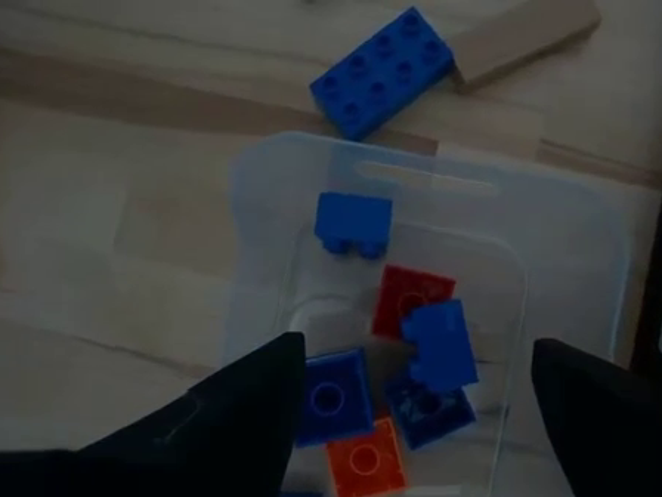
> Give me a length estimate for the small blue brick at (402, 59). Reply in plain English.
Roughly 0.065 meters.
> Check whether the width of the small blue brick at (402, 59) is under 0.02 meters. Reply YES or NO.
NO
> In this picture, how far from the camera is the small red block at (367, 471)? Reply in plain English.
The small red block at (367, 471) sits about 0.211 meters away.
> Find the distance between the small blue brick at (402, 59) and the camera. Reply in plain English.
The camera is 0.224 meters from the small blue brick at (402, 59).
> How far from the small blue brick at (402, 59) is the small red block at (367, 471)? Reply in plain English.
About 0.188 meters apart.
